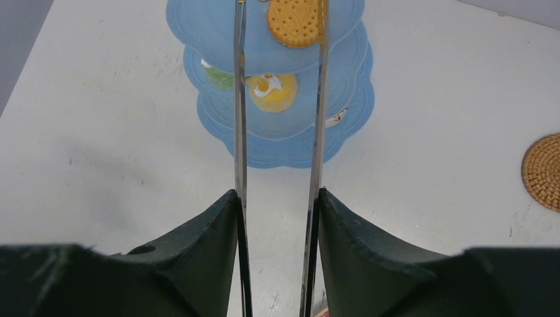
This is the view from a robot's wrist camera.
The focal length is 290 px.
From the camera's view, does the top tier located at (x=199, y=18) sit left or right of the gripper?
left
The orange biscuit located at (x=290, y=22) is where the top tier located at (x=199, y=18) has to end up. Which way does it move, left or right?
right
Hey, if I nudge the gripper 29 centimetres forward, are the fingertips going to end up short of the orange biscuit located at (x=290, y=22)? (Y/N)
N.
